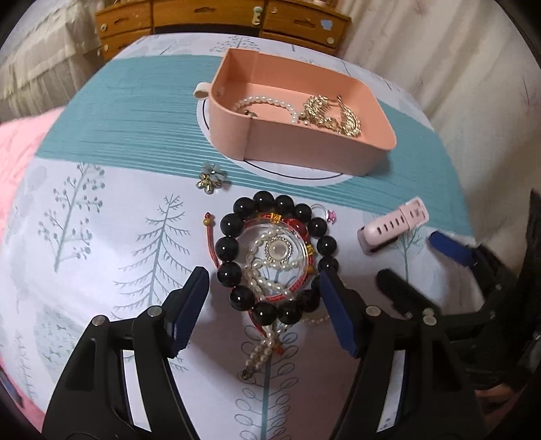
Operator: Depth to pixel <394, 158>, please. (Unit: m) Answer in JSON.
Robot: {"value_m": 0.220}
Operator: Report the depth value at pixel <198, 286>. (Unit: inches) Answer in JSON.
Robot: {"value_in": 3.8}
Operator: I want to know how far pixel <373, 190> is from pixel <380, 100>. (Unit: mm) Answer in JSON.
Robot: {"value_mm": 225}
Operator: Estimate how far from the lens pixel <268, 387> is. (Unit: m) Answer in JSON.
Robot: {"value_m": 0.104}
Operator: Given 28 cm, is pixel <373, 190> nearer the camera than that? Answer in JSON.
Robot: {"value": true}
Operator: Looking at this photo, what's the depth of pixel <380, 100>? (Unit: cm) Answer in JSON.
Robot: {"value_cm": 28.7}
